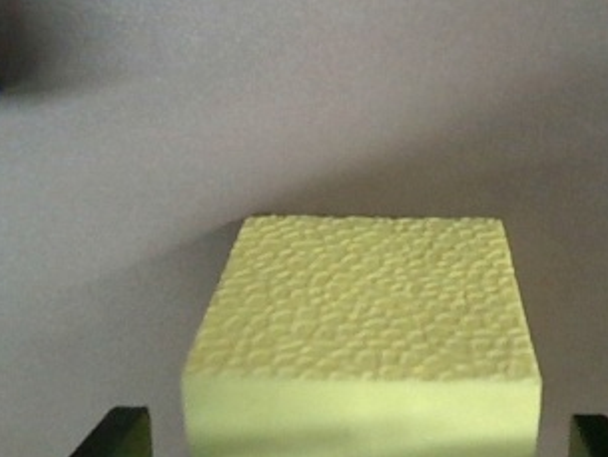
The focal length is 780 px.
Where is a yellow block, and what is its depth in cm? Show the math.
Location: (361, 450)
Edge pixels: (186, 426), (537, 426)
Size in pixels = 537 - 186 = 351 px
True size ~ 5.9 cm
Distance from the camera = focal length * true size / size in pixels = 780 * 5.9 / 351 = 13.1 cm
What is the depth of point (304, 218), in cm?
17.8
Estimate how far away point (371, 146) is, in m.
0.173
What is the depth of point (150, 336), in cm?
19.3
